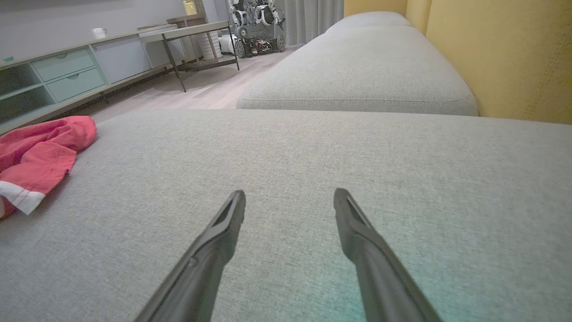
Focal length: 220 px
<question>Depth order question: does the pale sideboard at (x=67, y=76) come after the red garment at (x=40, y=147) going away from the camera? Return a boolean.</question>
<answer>true</answer>
